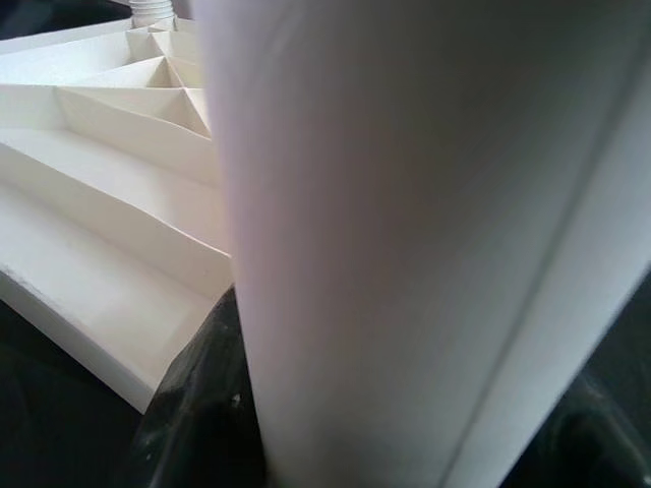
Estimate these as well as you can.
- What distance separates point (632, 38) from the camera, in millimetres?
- Around 37 mm
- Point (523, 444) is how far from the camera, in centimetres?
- Around 6.1 cm
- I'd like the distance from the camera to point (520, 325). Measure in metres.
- Around 0.054 m
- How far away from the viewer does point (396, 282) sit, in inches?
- Around 2.0 in
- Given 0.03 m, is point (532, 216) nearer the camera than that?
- No
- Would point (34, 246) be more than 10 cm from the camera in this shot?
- Yes
